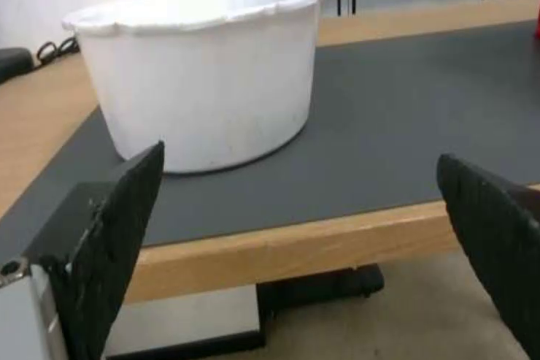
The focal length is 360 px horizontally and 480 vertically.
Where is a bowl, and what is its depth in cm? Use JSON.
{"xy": [203, 71], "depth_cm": 25.6}
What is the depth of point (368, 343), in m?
1.122
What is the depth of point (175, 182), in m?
0.293
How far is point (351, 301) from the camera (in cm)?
125.0
